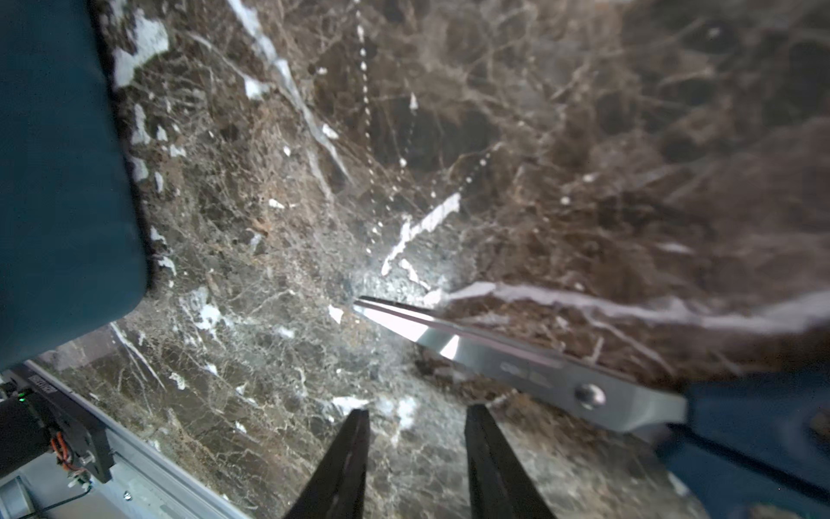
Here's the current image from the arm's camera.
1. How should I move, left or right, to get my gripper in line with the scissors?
Right.
